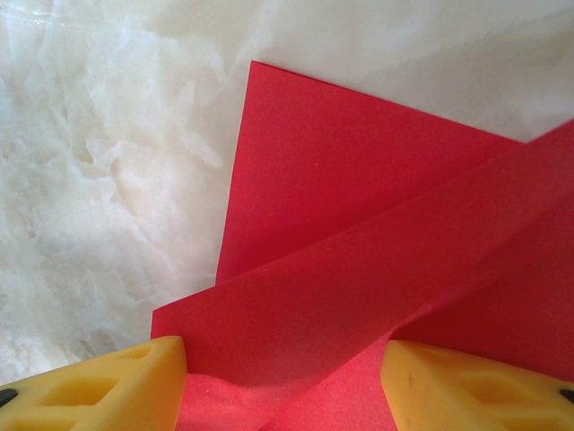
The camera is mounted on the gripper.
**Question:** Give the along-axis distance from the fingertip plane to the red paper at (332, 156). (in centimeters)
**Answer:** 1.3 centimeters

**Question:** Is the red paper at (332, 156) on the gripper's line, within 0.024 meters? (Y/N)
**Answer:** N

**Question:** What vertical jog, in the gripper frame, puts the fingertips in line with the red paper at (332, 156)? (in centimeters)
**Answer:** up 4.9 centimeters

